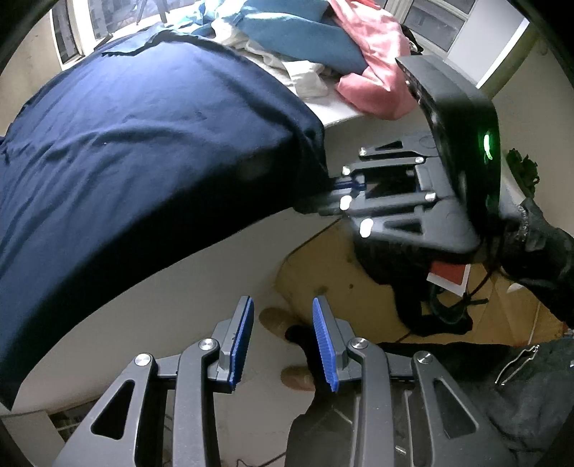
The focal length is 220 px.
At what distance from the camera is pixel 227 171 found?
0.13 metres

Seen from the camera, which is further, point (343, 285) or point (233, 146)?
point (343, 285)

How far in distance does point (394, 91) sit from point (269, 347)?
924 mm

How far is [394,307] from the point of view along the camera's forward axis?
537 mm

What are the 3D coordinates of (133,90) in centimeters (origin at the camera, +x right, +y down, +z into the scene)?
(-15.7, -15.5, 14.6)

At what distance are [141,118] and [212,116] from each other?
0.06m

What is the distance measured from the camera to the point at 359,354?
0.227 ft

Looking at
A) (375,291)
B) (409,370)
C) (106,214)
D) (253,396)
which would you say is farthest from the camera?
(253,396)

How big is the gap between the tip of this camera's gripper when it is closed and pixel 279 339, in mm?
824

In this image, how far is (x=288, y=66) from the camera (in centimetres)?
15.4

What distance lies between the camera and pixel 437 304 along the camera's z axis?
1.775 feet

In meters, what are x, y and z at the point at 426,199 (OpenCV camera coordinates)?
(0.071, -0.021, 0.095)

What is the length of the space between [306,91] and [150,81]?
163 millimetres

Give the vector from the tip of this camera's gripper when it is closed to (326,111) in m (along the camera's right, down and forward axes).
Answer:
(0.034, -0.143, 0.029)

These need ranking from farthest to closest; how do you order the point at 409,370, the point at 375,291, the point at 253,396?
the point at 253,396, the point at 375,291, the point at 409,370

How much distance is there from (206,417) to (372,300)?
567mm

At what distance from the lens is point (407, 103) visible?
0.17 meters

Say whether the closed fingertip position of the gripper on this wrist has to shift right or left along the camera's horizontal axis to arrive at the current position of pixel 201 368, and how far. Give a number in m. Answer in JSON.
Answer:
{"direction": "left", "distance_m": 0.027}

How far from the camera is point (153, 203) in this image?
0.11m

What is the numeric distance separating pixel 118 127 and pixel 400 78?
25.0cm

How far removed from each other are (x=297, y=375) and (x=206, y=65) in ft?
3.07

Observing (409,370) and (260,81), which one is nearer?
(409,370)

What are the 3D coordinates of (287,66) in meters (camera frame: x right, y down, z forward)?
(0.001, -0.159, 0.155)

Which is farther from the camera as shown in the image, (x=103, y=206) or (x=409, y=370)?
(x=103, y=206)

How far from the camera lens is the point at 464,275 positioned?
1.765 ft

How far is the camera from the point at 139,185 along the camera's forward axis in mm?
114

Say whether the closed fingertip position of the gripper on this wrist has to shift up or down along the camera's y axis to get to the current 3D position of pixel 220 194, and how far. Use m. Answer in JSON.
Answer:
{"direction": "up", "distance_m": 0.064}
